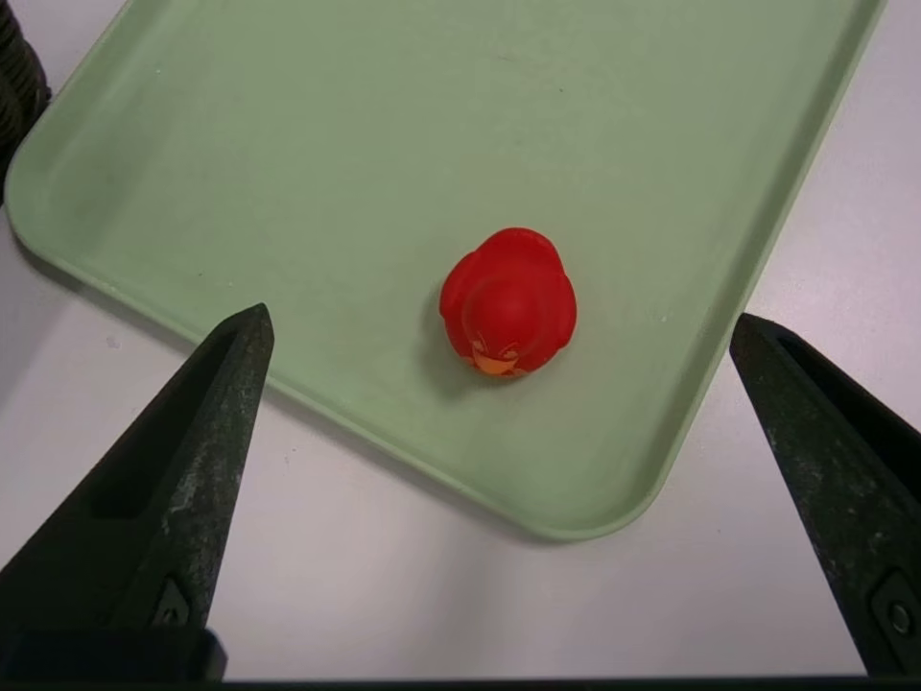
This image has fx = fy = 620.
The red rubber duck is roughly 44 mm across.
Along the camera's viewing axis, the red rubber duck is 188 mm out.
